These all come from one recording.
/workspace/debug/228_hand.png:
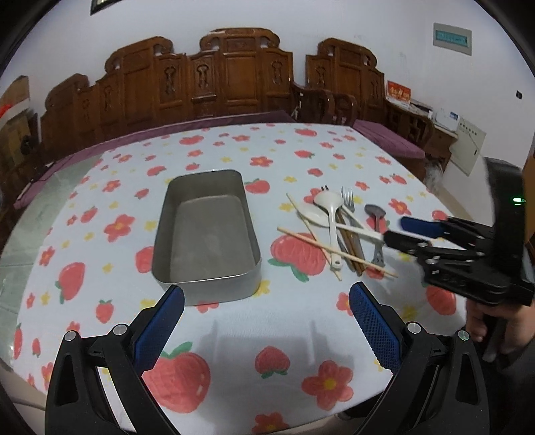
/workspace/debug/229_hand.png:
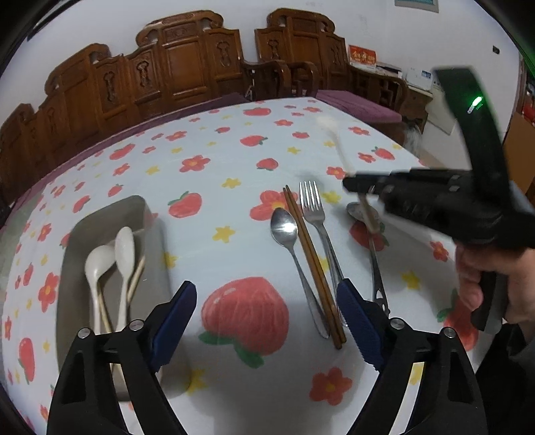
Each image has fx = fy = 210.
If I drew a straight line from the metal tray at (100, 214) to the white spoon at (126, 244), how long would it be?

About 2.1 inches

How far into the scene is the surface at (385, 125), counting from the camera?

About 34.2 inches

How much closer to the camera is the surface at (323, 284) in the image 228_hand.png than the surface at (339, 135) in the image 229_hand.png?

6.0 inches

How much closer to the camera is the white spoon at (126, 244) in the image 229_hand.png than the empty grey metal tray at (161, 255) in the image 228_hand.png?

1.2 inches

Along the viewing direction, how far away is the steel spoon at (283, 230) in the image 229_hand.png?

About 8.5 inches

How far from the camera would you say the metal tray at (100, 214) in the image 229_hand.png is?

About 7.5 inches

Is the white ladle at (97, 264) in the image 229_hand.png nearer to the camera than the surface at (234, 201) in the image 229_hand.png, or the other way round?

The white ladle at (97, 264) in the image 229_hand.png

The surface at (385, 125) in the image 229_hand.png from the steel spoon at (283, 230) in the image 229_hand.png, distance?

About 41.4 inches

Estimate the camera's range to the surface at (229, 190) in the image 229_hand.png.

About 11.0 inches

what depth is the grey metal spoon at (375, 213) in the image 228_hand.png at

About 13.4 inches

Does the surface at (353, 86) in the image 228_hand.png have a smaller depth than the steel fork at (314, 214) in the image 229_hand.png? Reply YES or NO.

NO

